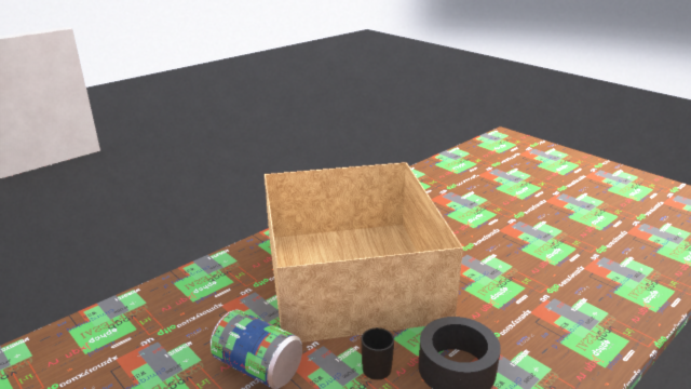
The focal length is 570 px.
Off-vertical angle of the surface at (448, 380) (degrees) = 0
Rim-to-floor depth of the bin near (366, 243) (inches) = 5.4
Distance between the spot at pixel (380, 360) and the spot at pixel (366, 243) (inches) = 13.6
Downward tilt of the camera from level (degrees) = 28
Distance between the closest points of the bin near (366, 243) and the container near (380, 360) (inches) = 2.0
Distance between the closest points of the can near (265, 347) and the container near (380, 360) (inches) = 3.2
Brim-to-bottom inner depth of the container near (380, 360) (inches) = 2.0
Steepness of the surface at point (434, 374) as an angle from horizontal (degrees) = 90
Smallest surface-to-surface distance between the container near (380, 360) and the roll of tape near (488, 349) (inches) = 1.4
